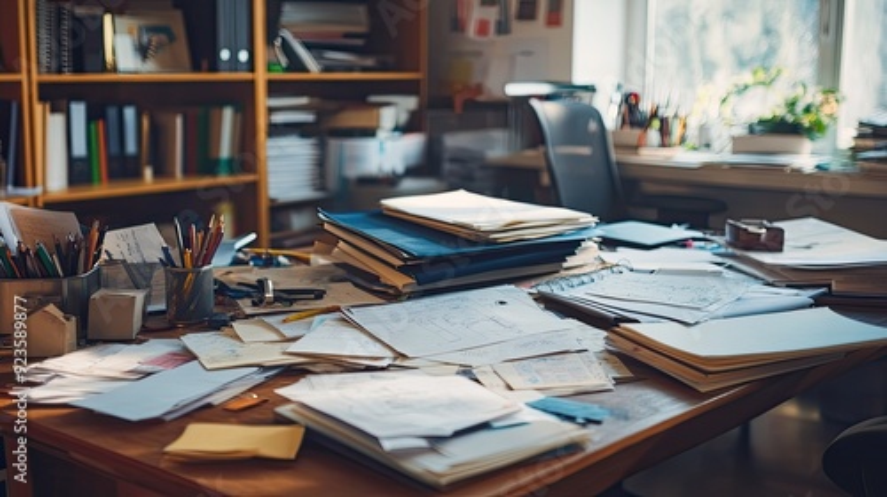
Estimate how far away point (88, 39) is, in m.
3.262
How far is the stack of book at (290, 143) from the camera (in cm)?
388.1
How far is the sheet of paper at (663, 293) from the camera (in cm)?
180.1
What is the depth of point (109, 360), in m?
1.431
